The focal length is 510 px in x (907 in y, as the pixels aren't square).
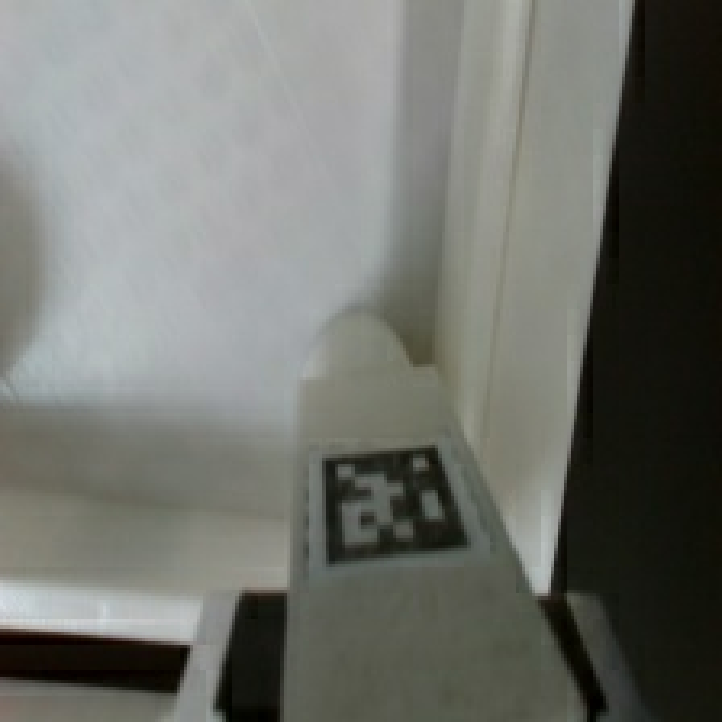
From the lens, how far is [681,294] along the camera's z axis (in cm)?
14.6

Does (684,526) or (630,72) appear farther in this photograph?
(684,526)

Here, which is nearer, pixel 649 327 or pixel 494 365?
pixel 494 365

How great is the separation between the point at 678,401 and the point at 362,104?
0.11 meters

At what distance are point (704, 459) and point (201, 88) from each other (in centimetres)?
15.6

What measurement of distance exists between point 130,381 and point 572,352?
0.359 ft

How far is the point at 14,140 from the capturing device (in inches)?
4.71

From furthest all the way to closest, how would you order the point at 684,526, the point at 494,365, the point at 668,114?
the point at 684,526 > the point at 668,114 > the point at 494,365

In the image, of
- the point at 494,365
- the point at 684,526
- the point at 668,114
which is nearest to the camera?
the point at 494,365

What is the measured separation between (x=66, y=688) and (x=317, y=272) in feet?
0.33

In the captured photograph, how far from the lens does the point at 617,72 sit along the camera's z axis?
0.354 ft

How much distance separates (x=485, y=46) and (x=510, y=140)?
1.6 cm

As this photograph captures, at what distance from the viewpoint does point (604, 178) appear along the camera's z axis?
112mm

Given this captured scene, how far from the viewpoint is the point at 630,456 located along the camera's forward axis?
0.15 m

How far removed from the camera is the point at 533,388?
0.388 feet

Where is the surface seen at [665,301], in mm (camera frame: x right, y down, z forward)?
(85, -9, 146)

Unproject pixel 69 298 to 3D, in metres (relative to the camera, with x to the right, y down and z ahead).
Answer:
(-0.074, -0.008, 0.127)

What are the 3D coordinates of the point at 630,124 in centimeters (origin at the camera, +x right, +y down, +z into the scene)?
(7.0, -3.5, 13.6)

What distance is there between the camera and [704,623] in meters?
0.17

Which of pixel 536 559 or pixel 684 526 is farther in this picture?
pixel 684 526

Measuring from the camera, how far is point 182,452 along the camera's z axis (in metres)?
0.14

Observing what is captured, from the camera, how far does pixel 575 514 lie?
15.4 cm

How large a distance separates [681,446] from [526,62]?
0.303 ft
